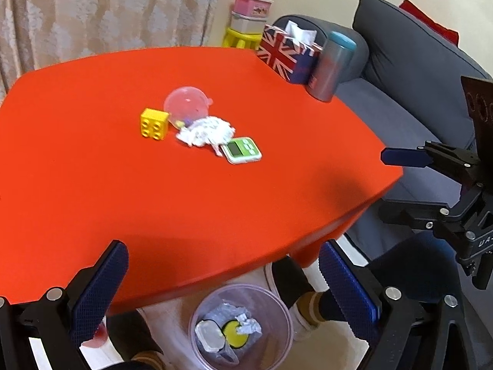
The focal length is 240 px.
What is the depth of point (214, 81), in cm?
43.3
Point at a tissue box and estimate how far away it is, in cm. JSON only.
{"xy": [283, 55], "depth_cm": 49.0}
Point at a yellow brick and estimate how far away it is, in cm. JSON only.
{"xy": [154, 123], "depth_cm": 27.8}
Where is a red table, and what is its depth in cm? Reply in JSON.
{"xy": [106, 195], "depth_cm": 22.7}
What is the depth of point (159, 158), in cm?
27.6
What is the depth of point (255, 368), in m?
0.379
